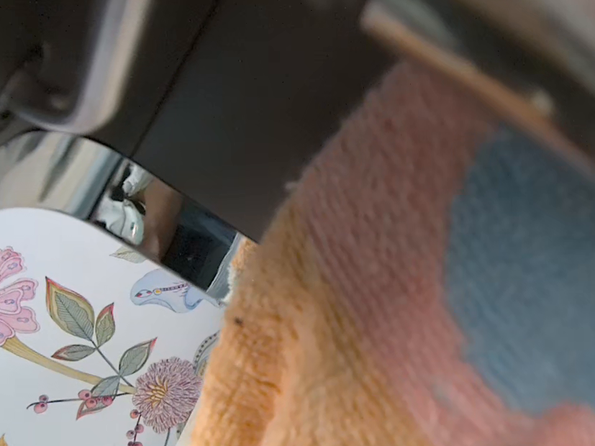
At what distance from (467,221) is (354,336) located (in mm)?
21

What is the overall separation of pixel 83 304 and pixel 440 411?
64.4 cm

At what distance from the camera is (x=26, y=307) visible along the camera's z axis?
1.996ft

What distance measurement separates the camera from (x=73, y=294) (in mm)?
631

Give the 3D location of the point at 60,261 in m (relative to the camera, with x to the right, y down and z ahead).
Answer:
(-0.291, 0.049, 0.634)

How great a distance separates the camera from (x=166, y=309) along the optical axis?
669 mm

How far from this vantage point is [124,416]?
0.619 meters

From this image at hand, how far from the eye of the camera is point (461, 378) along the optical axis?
0.197ft

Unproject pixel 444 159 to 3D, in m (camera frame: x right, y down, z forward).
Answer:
(0.020, -0.008, 0.064)

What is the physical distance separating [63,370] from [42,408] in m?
0.046

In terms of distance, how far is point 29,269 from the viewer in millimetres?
618

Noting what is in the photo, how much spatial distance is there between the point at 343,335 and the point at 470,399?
19 millimetres

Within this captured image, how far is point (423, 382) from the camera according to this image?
61mm

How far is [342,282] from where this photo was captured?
68mm

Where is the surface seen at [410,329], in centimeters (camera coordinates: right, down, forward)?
(1.6, 1.4, 6.3)

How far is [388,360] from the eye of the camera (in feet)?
0.209
